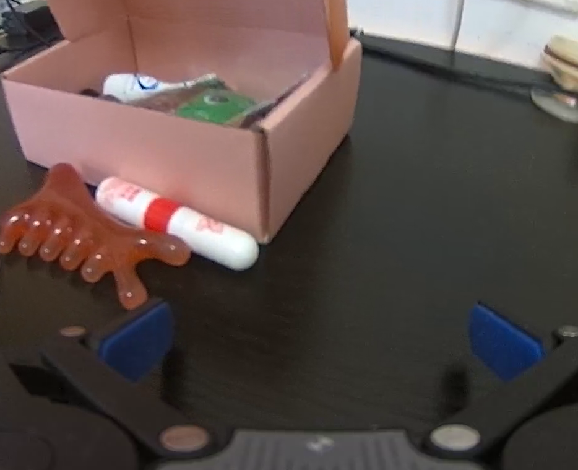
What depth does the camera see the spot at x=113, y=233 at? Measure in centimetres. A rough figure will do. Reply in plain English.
From where the picture was taken, the spot at x=113, y=233 is about 18 cm away.
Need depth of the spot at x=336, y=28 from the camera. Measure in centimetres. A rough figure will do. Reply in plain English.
The depth of the spot at x=336, y=28 is 18 cm.
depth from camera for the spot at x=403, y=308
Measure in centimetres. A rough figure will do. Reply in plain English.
Measured from the camera, the spot at x=403, y=308 is 17 cm away.
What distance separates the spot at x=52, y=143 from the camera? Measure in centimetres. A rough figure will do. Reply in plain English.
The camera sees the spot at x=52, y=143 at a depth of 22 cm.
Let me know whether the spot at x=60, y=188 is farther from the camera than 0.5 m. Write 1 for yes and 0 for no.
0
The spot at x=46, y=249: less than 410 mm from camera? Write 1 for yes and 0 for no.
1
